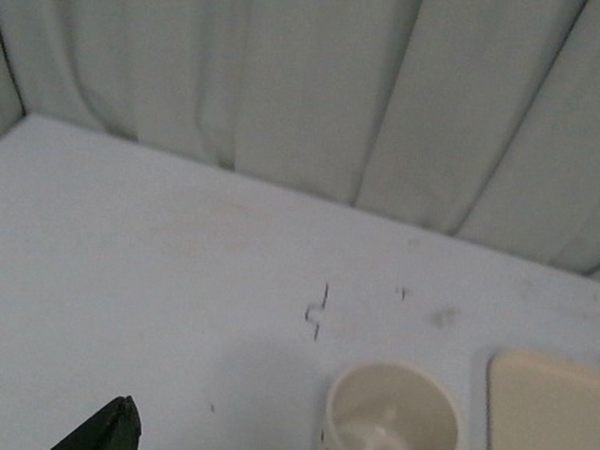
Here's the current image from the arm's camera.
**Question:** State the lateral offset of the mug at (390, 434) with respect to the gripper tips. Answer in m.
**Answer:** 0.056 to the right

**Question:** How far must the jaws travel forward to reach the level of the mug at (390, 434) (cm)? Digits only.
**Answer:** 25.8

